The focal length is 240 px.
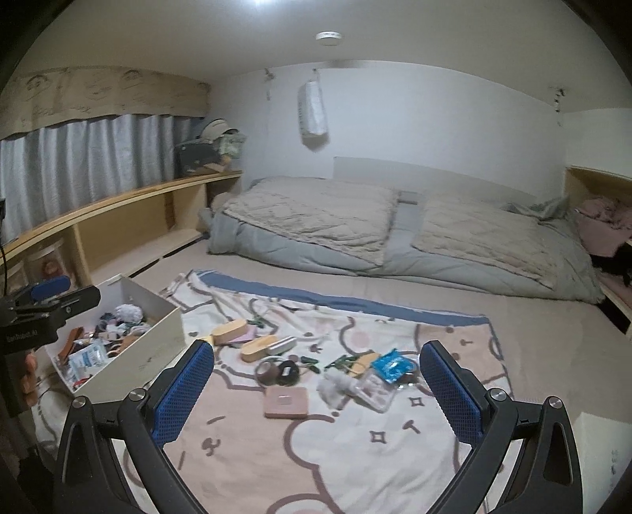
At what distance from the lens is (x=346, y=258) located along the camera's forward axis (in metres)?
0.878

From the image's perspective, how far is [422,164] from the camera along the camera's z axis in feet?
3.449

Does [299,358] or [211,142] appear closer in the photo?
[299,358]

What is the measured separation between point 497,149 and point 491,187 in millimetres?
213

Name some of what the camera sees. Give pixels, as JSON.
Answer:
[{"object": "clear plastic packet", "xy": [373, 390]}]

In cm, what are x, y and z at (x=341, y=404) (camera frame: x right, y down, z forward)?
(4.1, 23.2, 38.5)

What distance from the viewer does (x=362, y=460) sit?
28.1 centimetres

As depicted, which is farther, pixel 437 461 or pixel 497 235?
pixel 497 235

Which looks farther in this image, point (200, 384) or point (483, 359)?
point (483, 359)

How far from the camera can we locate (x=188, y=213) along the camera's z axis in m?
1.131

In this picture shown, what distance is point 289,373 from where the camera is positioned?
423 mm

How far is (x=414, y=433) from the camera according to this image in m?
0.316

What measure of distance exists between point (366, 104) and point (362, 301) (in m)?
0.979

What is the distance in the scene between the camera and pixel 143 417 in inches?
2.14

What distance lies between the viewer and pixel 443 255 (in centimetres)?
82.0

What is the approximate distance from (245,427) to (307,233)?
0.722 m

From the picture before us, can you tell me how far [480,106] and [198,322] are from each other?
59.82 inches

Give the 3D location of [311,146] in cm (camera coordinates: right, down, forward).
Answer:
(-3.7, -66.1, 116.4)
